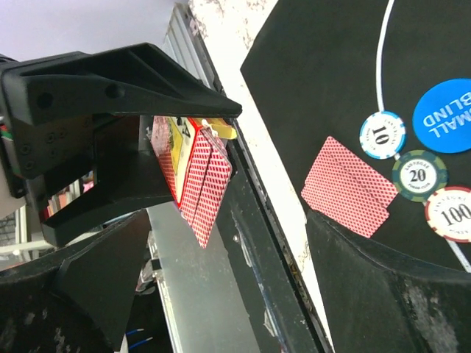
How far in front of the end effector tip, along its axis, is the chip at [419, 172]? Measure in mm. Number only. 63
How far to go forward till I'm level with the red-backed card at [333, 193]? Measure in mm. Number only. 96
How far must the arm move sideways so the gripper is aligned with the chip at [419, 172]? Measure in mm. right: 146
